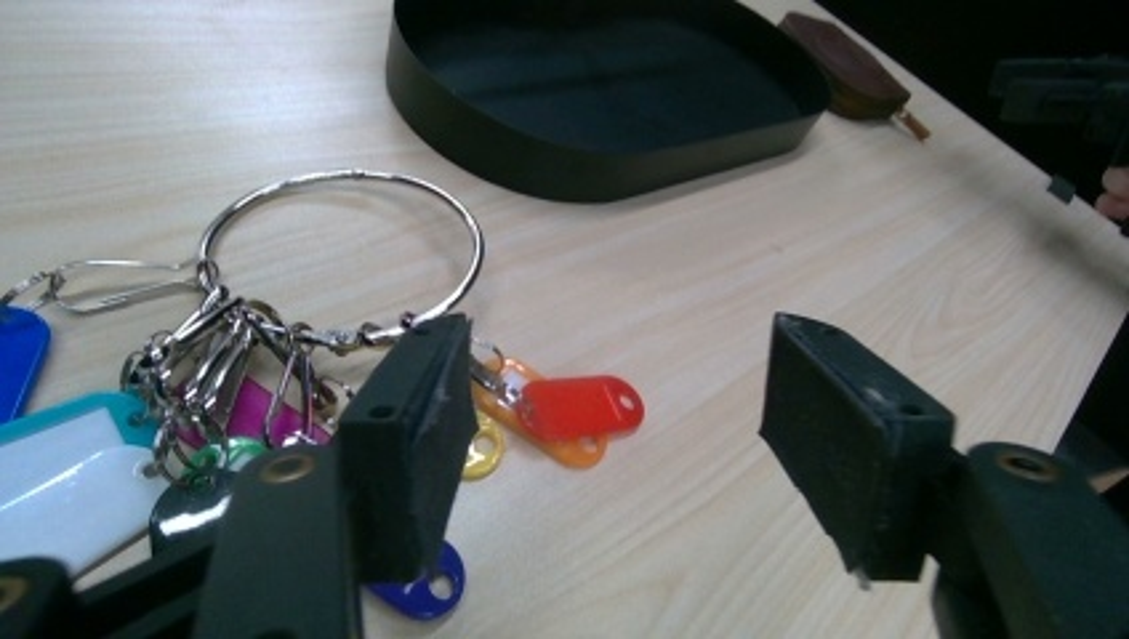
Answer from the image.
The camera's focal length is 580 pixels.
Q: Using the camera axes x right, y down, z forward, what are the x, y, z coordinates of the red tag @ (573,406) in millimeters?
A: [3, 27, 183]
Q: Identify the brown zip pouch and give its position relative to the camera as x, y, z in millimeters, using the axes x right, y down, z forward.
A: [217, -161, 409]
